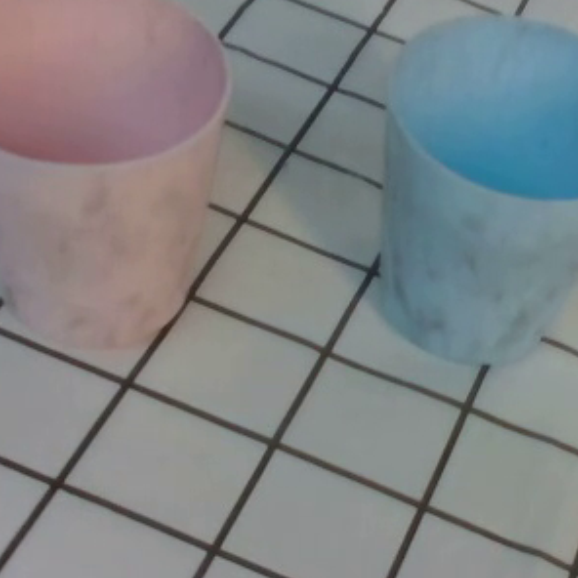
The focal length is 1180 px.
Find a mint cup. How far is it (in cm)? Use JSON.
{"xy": [522, 135], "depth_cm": 37.6}
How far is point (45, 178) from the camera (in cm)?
29.9
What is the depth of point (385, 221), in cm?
36.1
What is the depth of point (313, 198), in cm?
42.2
